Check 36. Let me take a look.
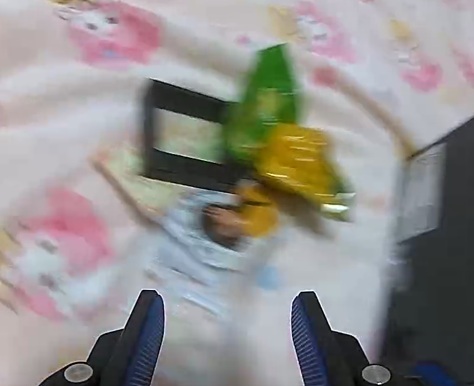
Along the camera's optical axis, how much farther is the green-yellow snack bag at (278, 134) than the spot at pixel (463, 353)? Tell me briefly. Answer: Around 6.3 centimetres, I think.
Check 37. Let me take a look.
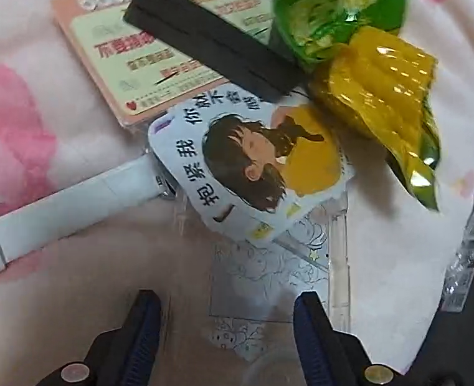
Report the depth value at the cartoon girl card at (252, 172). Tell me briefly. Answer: 13.7 centimetres or so.
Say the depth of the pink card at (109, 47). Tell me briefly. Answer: 12.4 centimetres or so.
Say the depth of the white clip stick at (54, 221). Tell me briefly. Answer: Close to 11.6 centimetres.
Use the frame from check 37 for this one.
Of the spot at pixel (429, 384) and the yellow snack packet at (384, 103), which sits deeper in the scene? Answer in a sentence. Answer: I think the spot at pixel (429, 384).
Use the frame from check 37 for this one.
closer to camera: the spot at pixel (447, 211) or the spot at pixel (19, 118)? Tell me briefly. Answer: Closer: the spot at pixel (19, 118)
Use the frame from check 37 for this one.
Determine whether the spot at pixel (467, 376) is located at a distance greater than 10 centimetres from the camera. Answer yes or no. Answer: yes
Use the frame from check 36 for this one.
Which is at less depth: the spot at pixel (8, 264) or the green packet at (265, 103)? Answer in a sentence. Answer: The spot at pixel (8, 264) is in front.
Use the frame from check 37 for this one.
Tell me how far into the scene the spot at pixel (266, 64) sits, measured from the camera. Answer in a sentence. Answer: The camera is 14.4 centimetres from the spot at pixel (266, 64).
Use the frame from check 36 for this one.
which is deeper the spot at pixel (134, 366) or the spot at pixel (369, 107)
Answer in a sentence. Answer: The spot at pixel (369, 107) sits farther back.
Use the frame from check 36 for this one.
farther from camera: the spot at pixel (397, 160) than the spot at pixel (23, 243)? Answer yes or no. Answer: yes
